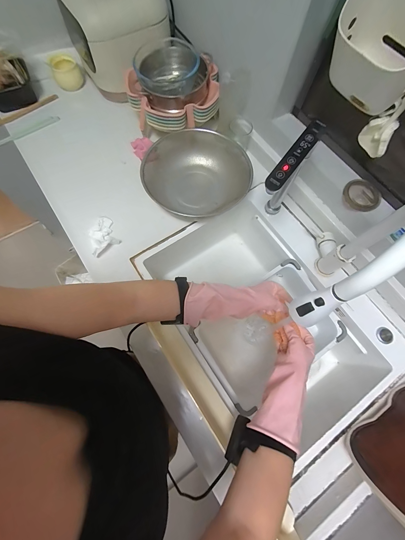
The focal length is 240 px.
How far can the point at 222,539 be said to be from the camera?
0.258 m

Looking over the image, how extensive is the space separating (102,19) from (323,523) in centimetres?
119.8

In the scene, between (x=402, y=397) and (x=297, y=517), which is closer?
(x=297, y=517)

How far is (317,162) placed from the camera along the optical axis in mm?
601

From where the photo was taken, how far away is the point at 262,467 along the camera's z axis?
0.322m

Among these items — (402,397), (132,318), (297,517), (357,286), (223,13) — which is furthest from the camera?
(223,13)

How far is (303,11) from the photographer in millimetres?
438

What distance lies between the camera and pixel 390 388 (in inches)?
21.25

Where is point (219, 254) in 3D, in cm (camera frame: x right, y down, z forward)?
(6.3, -5.6, 86.4)

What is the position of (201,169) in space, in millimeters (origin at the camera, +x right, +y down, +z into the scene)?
(-3, -294, 701)

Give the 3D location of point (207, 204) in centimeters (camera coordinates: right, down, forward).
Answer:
(1.5, -18.7, 67.9)

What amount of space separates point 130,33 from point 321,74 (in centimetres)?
51.4

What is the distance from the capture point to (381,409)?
0.509 metres

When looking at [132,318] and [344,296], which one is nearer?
[344,296]

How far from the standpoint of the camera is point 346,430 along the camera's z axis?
50.9 centimetres

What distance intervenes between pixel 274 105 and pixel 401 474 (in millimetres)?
784

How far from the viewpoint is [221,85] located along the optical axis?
0.627 metres

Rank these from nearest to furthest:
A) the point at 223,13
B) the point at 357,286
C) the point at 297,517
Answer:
the point at 357,286, the point at 297,517, the point at 223,13

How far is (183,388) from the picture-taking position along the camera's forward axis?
55.0 centimetres

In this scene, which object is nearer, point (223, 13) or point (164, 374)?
point (164, 374)

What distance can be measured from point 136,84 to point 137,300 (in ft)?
1.974

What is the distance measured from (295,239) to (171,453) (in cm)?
64.8

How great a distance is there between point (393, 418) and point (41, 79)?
1.341m
